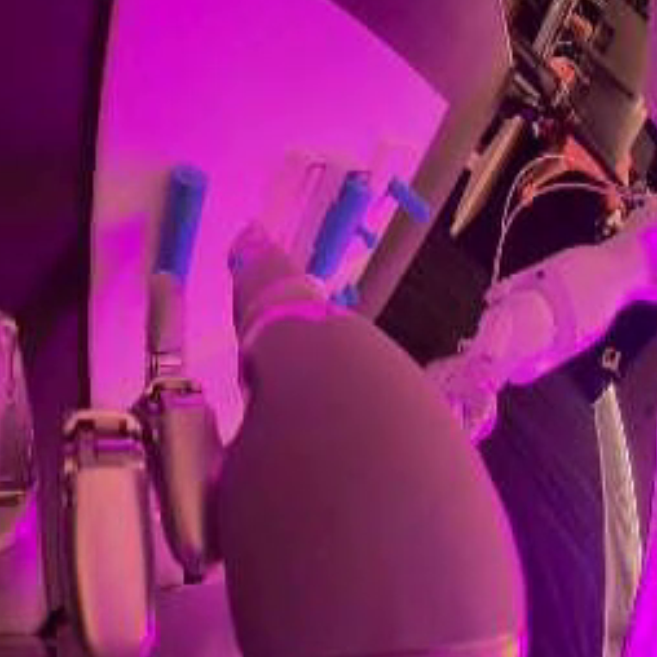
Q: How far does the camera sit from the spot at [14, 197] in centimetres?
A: 7.3cm
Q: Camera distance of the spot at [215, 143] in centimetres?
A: 13.4cm
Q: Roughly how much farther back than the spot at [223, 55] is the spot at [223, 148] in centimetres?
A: 2.6cm
